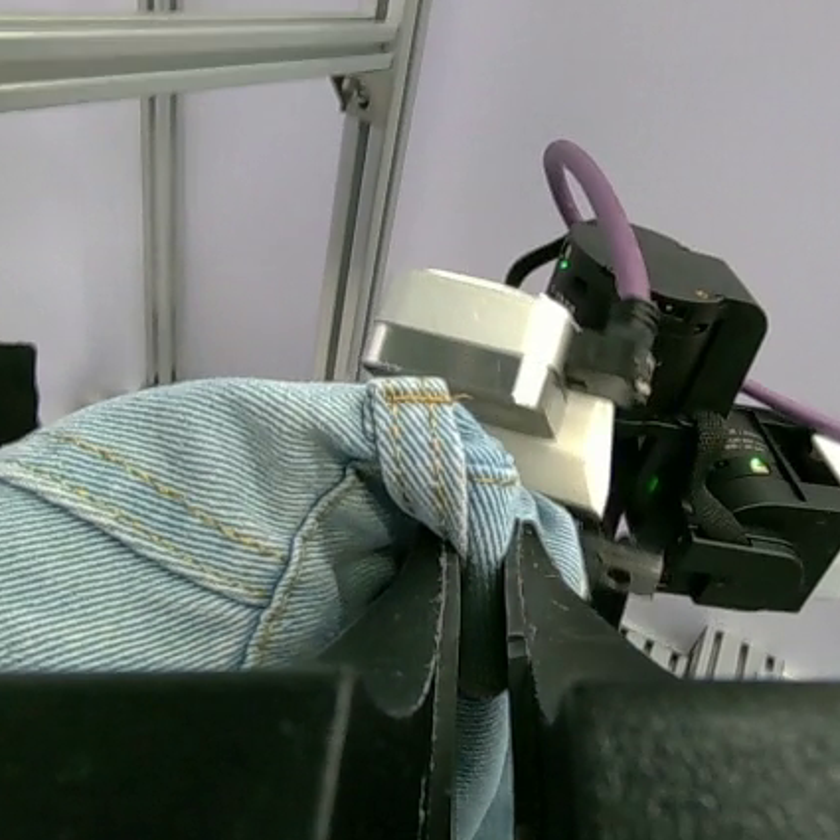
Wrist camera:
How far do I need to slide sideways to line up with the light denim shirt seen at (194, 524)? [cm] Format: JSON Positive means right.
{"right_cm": -5}
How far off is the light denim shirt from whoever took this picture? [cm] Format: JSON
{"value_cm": 12}
